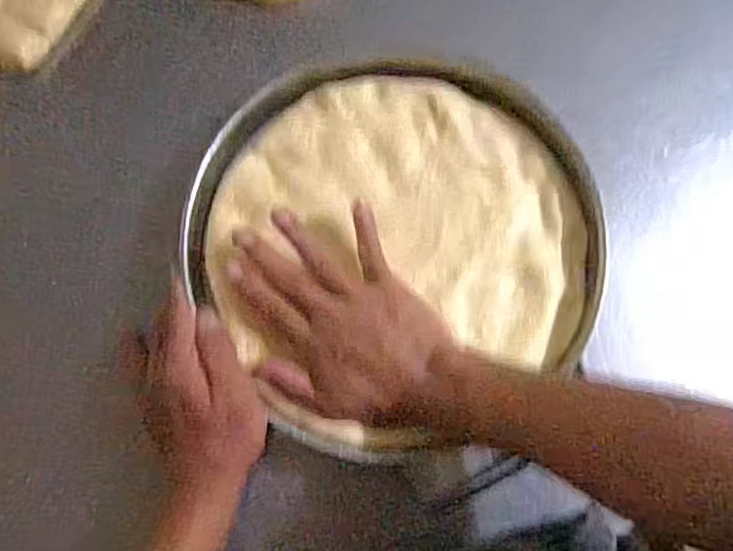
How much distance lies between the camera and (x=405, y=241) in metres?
0.495

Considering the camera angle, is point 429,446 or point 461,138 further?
point 461,138

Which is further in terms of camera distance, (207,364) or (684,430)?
(207,364)

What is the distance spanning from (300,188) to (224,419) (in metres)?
0.192

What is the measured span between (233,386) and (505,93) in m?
0.316

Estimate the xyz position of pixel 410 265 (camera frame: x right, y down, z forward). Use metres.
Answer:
(0.034, -0.008, 0.492)

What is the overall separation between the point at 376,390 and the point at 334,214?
14.7cm

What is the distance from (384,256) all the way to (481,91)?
16.2 centimetres

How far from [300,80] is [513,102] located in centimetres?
17.6

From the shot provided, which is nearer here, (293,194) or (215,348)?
(215,348)

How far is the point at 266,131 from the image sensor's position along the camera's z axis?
0.508 metres

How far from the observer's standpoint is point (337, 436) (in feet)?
1.453

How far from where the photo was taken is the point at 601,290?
454 mm

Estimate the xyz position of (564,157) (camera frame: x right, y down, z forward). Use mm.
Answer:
(158, -95, 497)

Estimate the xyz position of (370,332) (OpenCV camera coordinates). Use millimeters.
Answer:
(3, 40, 440)

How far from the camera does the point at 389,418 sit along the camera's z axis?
43.5 centimetres

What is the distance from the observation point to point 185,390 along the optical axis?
0.419 m

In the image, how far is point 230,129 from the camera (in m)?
0.493

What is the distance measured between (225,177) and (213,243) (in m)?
0.054

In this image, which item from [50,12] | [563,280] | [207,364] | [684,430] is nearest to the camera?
[684,430]

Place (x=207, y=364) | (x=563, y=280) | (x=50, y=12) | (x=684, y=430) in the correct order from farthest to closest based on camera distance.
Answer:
(x=50, y=12)
(x=563, y=280)
(x=207, y=364)
(x=684, y=430)

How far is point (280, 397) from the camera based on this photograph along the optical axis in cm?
45.2

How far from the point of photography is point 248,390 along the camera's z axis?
430 millimetres
